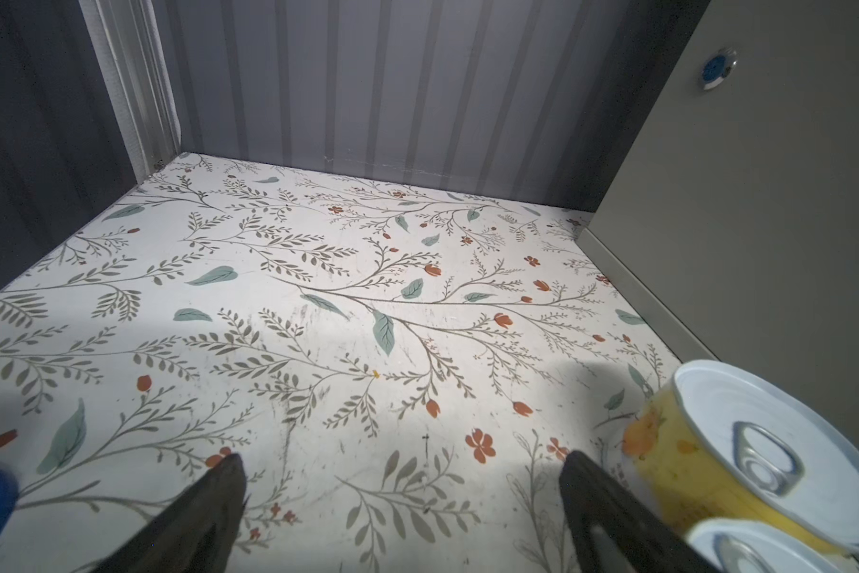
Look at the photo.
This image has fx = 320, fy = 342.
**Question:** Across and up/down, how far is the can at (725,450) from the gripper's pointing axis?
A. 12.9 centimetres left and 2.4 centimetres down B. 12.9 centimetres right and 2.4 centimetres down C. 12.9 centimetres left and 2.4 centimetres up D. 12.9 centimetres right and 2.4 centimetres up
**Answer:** B.

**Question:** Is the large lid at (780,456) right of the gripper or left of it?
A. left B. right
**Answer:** B.

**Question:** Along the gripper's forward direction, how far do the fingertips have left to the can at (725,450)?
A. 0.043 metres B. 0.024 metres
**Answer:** B.

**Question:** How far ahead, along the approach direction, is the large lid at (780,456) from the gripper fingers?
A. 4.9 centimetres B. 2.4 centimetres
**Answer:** B.

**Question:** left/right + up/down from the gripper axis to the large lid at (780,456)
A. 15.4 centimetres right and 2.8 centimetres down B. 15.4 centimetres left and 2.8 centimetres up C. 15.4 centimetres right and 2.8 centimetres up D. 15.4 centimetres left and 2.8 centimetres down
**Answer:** A.

